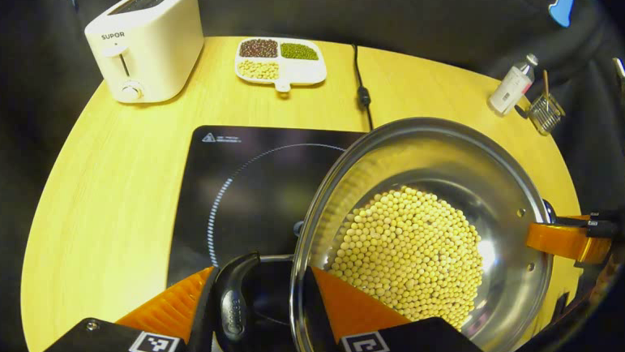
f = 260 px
**At what distance from the camera does the pot at (x=472, y=190) appear? Reply in plain English.**
Along the camera's viewing axis, the pot at (x=472, y=190) is 232 mm out.

**Is it more than 200 mm from the camera to the spot at (x=74, y=172)?**
yes

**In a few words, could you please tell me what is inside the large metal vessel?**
Pale yellow beans in the vessel.

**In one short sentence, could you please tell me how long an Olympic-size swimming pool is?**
An Olympic-size swimming pool is 50 metres long.

**Which one's further back, the induction cooktop at (x=245, y=190) or the black handle at (x=235, y=306)? Reply in plain English.**
Given the induction cooktop at (x=245, y=190) and the black handle at (x=235, y=306), the farther one from the lens is the induction cooktop.

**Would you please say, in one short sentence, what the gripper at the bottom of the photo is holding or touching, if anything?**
The gripper has its orange fingers around the black handle of the metal pot.

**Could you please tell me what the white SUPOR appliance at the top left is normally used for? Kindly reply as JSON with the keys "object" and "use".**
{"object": "toaster", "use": "toasting slices of bread"}

**Estimate how far from the lens the spot at (x=305, y=185) is. Reply in plain English.**
From the lens, the spot at (x=305, y=185) is about 249 mm away.

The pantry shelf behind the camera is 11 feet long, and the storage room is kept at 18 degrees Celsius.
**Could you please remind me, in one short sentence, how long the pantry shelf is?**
The pantry shelf is 11 feet long.

